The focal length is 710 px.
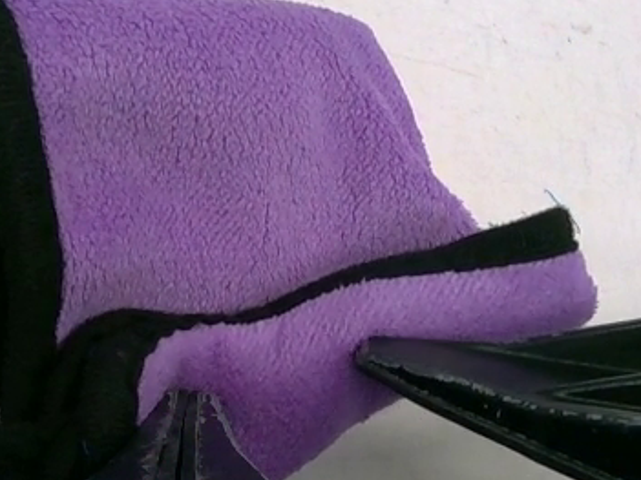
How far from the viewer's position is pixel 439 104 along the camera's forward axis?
0.245 meters

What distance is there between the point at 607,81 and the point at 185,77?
235mm

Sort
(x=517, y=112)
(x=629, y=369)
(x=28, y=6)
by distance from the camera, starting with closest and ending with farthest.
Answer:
(x=28, y=6) → (x=629, y=369) → (x=517, y=112)

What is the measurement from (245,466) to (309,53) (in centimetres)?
10.2

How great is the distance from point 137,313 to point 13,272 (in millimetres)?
26

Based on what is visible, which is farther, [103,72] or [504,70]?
[504,70]

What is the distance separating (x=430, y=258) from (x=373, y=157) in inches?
1.13

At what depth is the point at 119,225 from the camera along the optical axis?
5.24 inches

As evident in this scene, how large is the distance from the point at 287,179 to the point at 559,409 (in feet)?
0.246

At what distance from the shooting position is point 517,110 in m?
0.274

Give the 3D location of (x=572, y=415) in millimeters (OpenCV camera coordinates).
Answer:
(40, 28, 116)

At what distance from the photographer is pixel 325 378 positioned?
0.147m

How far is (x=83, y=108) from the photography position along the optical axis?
0.126 m

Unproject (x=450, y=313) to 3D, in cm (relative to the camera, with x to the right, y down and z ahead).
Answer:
(2.8, 1.6, 15.8)

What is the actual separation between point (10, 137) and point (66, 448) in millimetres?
52

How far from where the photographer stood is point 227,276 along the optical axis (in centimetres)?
15.0

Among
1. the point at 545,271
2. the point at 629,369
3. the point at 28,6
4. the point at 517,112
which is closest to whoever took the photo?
the point at 28,6

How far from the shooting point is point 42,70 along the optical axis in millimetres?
121

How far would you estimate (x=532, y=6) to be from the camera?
0.297m

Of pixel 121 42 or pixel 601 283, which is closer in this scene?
pixel 121 42

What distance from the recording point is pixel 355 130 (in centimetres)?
17.6

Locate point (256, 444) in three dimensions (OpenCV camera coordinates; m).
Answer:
(-0.013, 0.042, 0.143)

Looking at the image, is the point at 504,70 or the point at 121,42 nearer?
the point at 121,42
